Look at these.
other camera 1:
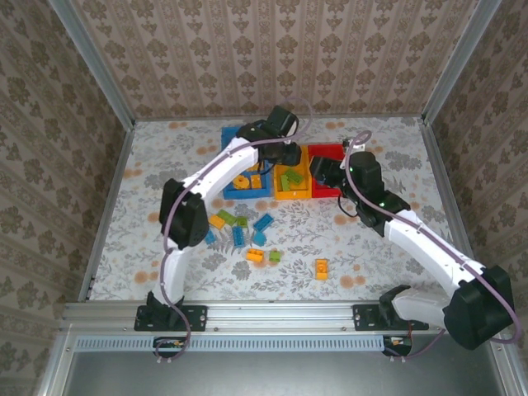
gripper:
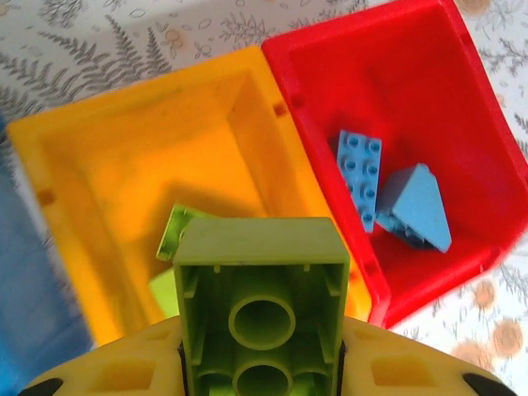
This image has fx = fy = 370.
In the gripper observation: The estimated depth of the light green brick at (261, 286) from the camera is 0.071 m.
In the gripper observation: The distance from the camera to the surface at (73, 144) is 0.169 m.
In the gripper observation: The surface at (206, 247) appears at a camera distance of 0.070 m.
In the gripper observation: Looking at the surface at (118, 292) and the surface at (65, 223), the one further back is the surface at (118, 292).
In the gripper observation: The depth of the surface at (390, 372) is 0.070 m.
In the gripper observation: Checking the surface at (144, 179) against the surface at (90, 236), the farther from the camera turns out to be the surface at (144, 179).
